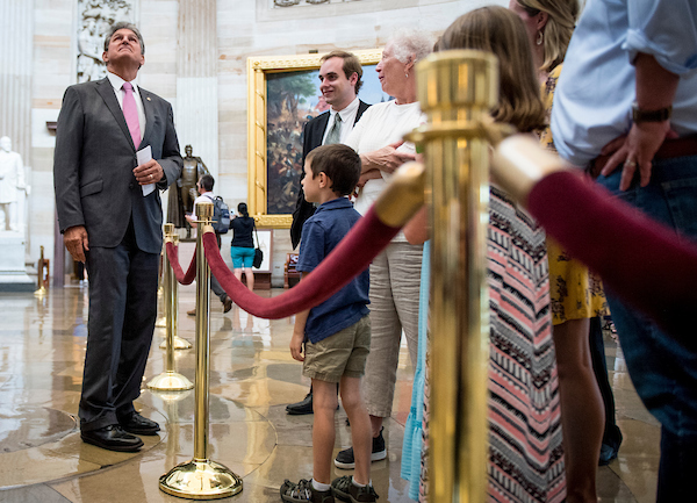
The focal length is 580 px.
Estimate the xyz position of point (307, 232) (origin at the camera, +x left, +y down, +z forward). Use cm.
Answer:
(16, -7, 228)

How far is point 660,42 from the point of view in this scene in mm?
1186

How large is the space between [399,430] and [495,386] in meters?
2.05

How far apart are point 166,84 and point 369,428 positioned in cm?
1436

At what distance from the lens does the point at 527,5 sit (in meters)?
1.99

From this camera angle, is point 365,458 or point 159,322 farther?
point 159,322

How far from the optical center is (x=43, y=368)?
4.50 metres

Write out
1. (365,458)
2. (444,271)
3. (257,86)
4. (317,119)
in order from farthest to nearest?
1. (257,86)
2. (317,119)
3. (365,458)
4. (444,271)

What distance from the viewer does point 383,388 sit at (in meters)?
2.54

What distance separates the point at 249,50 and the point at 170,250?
485 inches

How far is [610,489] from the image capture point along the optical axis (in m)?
2.38

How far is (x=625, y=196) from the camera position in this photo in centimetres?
131

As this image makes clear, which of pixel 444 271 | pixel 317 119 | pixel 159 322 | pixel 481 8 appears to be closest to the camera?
pixel 444 271

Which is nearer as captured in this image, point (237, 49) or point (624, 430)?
point (624, 430)

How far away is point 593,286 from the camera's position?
79.4 inches

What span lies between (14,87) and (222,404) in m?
14.0

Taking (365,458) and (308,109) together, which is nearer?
(365,458)

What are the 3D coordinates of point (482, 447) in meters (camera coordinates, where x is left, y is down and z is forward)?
(-0.17, 0.24, 0.72)

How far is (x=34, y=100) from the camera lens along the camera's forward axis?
14.6 m

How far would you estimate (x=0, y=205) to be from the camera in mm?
12992

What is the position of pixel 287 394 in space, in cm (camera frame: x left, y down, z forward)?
(41, 96, 390)

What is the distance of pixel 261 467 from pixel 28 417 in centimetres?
152

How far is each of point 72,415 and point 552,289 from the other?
2.78m
